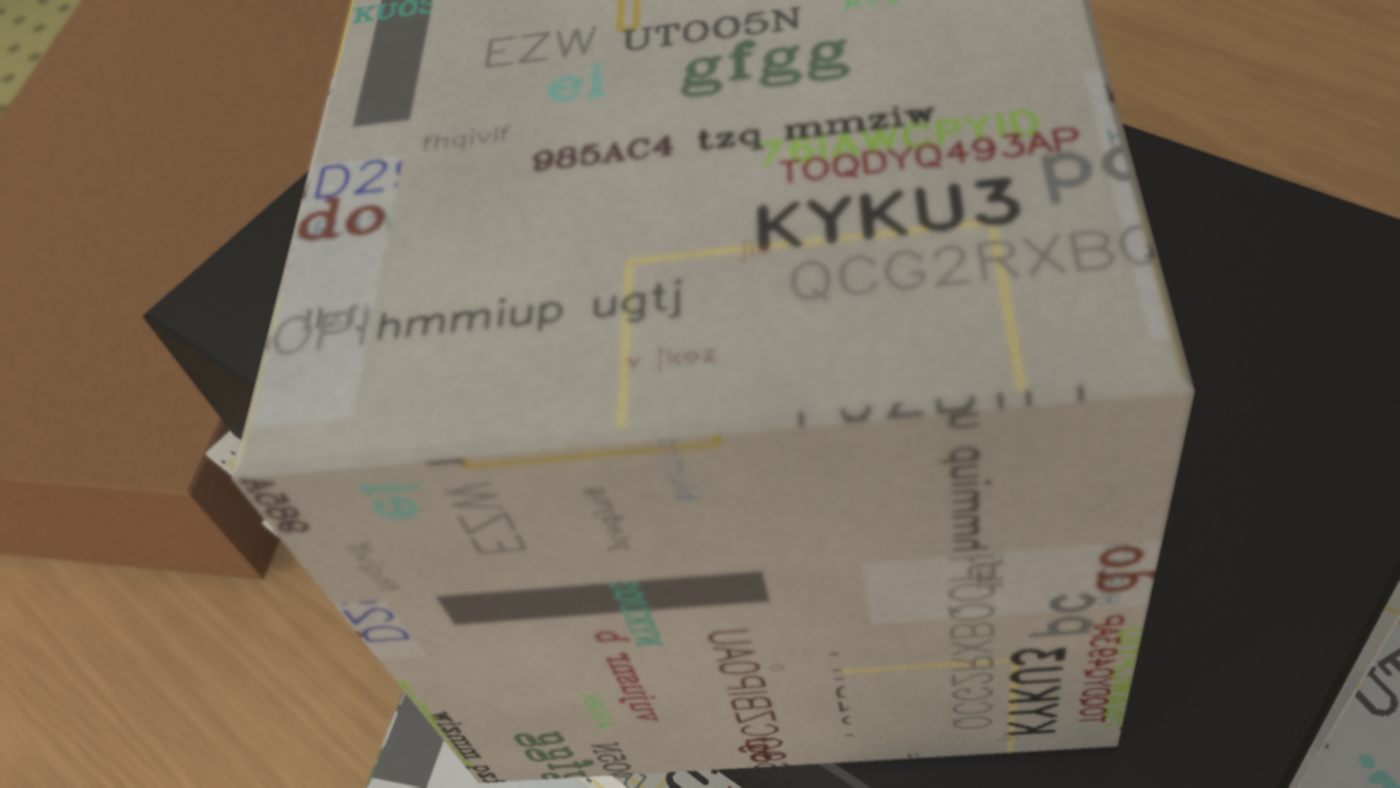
**Depth estimate for the spot at x=86, y=0, please. Report lengths in centimeters.**
42

**Does the spot at x=1151, y=30 lie beyond 30 cm of the camera?**
yes

**Which has more distance from the camera: the spot at x=1324, y=522 or the spot at x=1124, y=327?**
spot at x=1324, y=522

**Find the distance between the spot at x=1193, y=274 and the camera. Report lengths in centimeters.**
19

**distance camera the spot at x=352, y=445
Report lengths in centimeters.**
11

**The spot at x=1193, y=274 and the spot at x=1124, y=327: distance, in centimeters?**
10

